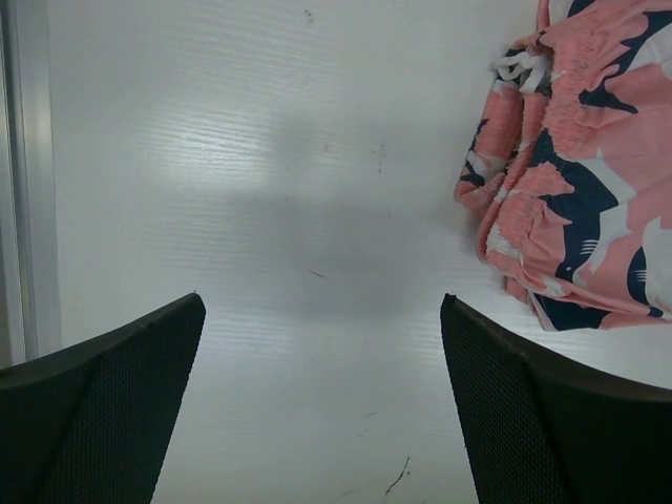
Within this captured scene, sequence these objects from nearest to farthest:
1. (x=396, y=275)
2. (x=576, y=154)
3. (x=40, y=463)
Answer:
(x=40, y=463)
(x=576, y=154)
(x=396, y=275)

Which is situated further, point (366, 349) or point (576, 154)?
point (366, 349)

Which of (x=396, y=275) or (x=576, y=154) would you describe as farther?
(x=396, y=275)

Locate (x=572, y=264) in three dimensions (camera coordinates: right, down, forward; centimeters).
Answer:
(16.9, 0.7, 28.8)

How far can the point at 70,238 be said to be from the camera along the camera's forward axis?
27.1cm

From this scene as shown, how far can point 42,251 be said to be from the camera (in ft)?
0.897

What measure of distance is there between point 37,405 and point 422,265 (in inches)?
10.46

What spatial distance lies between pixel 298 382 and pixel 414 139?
0.655 ft

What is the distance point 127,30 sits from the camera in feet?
0.813

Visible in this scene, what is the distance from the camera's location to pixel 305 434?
0.327 meters

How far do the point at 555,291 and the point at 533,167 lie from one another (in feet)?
0.298

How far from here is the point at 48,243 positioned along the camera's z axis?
0.273 m

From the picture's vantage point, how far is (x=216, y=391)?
309mm

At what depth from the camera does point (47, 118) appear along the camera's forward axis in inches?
10.04

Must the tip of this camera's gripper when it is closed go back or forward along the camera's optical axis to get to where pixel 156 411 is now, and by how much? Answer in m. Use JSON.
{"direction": "back", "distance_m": 0.035}

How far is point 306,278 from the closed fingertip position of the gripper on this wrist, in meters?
0.149

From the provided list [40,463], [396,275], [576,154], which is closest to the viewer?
[40,463]

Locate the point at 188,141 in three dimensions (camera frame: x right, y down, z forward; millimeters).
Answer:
(-94, -73, 266)

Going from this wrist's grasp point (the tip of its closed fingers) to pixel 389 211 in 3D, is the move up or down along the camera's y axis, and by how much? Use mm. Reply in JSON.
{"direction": "up", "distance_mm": 47}

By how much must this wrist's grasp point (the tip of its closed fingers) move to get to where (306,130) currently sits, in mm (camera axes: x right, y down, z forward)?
(-12, -99, 125)

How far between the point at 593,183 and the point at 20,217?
37.5 cm

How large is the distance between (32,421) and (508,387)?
0.305ft

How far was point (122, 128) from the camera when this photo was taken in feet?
0.852

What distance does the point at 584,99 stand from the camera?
0.245m

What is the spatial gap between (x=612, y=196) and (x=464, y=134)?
4.14 inches

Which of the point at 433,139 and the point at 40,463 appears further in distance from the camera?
the point at 433,139

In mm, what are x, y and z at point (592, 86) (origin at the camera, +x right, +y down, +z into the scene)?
(156, -101, 244)
